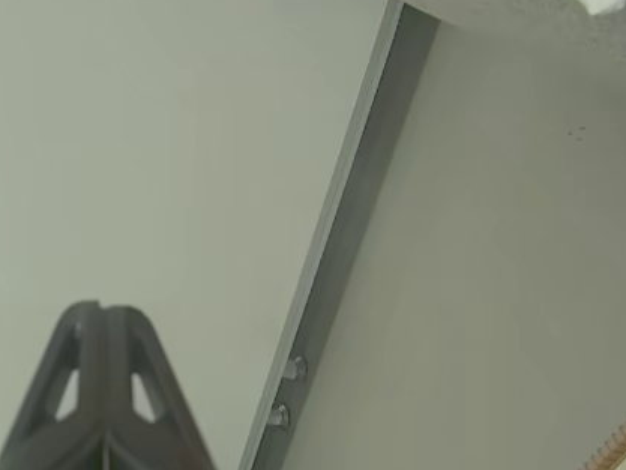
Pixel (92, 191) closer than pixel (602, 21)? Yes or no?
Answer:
no
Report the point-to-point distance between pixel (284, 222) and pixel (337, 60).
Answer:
It's about 0.203 m.
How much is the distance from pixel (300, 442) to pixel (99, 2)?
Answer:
It's about 0.681 m.
